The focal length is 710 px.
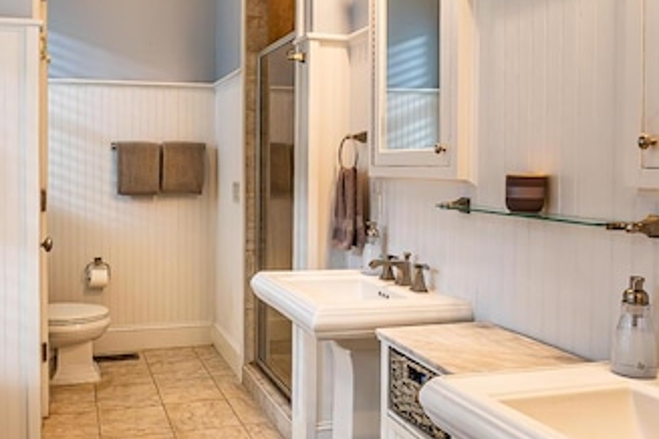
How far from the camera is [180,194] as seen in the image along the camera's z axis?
15.5 ft

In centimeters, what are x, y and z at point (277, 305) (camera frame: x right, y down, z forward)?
(-18, 29, 239)

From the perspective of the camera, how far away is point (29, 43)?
8.71 feet

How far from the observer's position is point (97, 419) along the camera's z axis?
355cm

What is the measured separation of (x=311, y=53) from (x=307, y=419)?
62.5 inches

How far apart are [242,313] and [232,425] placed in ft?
2.70

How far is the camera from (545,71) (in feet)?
6.12

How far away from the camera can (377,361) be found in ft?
7.67

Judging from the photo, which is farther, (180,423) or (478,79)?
(180,423)

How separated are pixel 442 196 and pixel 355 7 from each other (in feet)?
3.43

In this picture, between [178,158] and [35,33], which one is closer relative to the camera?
[35,33]

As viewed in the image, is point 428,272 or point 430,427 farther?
point 428,272

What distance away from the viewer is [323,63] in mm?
3031

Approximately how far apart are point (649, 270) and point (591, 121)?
37cm

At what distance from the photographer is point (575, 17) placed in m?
1.75

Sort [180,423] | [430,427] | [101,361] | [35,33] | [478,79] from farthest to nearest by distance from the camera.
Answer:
[101,361] → [180,423] → [35,33] → [478,79] → [430,427]

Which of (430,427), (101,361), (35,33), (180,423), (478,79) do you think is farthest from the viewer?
(101,361)

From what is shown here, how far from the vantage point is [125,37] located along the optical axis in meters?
4.58

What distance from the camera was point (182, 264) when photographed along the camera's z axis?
4.83 m

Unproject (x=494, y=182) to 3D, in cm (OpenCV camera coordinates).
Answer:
(48, -11, 210)

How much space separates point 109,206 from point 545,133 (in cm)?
339

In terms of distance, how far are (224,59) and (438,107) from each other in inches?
103

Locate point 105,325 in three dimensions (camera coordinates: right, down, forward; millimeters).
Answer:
(-1308, 615, 4074)
